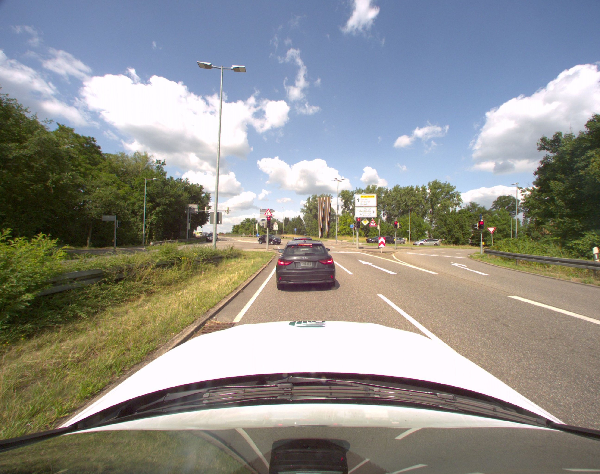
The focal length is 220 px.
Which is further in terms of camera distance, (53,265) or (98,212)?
(98,212)

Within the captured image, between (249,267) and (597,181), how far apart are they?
19.4 metres

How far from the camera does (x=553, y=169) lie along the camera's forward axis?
21.1 m

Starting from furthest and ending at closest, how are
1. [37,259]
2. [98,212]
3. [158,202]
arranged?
1. [158,202]
2. [98,212]
3. [37,259]

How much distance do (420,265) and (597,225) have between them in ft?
57.3

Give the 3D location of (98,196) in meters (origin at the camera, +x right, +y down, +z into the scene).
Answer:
(-20.47, -3.81, 22.30)

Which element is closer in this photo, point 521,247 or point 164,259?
point 164,259

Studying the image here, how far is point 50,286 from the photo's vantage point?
3.22 metres

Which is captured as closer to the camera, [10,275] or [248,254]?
[10,275]

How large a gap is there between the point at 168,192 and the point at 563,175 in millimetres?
44126

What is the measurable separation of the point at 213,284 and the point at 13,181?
681 inches

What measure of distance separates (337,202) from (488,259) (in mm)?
22985

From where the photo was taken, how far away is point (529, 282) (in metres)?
7.71

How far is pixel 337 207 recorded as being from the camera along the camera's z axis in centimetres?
3554

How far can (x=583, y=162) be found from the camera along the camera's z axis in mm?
16068

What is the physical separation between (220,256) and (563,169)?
28.6 meters

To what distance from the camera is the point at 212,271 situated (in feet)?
27.2

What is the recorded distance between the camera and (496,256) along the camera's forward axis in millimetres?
15423

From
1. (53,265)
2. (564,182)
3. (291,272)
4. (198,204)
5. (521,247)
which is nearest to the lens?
(53,265)

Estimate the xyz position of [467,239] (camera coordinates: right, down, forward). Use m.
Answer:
(53.29, 1.14, 73.19)

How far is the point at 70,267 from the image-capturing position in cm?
361

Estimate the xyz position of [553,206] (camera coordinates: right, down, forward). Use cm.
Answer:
(2038, -237, 1839)

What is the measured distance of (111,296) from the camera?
4316 millimetres
